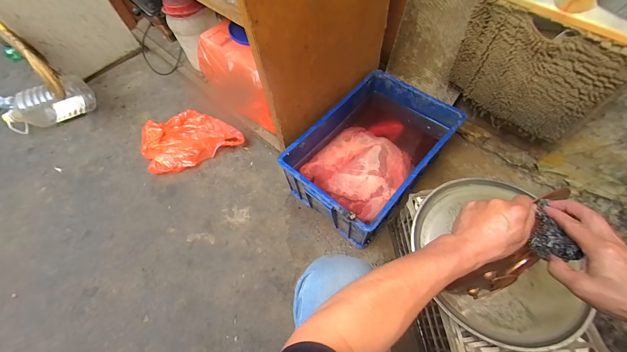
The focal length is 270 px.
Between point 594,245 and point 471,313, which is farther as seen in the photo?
point 471,313

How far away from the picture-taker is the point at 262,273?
867mm

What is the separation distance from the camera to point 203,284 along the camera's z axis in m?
0.86

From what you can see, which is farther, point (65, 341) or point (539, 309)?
point (65, 341)

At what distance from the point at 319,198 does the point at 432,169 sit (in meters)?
0.51

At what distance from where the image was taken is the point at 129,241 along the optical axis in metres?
0.94

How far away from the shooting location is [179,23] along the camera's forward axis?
959mm

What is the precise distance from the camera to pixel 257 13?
0.50m

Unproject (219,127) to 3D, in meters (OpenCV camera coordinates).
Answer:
(-0.396, -0.204, 1.114)

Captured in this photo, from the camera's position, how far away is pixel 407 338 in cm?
74.9

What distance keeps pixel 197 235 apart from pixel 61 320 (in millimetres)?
458

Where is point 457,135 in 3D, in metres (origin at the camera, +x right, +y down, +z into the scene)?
(0.557, -0.156, 1.024)

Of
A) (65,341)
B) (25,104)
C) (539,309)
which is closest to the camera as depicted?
(539,309)

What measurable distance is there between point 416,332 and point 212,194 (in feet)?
2.68

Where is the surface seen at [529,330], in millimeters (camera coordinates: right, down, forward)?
(451, 324, 553)

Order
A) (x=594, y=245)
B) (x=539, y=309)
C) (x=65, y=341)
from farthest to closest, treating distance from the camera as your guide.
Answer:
(x=65, y=341) > (x=539, y=309) > (x=594, y=245)

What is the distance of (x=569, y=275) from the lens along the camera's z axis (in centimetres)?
33.1

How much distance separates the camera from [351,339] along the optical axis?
11.18 inches

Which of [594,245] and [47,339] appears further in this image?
[47,339]

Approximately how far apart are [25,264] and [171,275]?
523 mm

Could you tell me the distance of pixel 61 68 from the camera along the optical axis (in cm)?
126.3

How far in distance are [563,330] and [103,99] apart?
188.2cm

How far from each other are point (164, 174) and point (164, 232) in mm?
241
